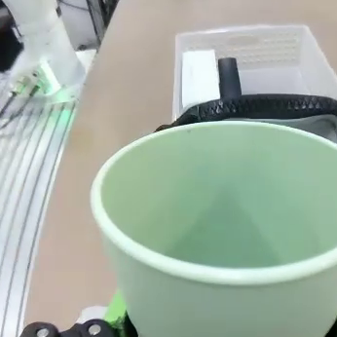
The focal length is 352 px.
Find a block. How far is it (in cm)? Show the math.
Position in the image: (198, 74)
Opposite edges: (181, 79), (218, 79)
Size in the image = 218 − 181 = 37 px
True size ≈ 4.9 cm
Depth = focal length × true size / size in the image = 352 × 4.9 / 37 = 46.6 cm
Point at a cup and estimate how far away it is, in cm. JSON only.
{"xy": [234, 245], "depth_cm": 14.4}
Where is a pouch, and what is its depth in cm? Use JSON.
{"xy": [260, 110], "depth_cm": 36.0}
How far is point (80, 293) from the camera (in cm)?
34.4
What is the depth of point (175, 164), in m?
0.123
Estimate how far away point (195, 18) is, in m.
0.725
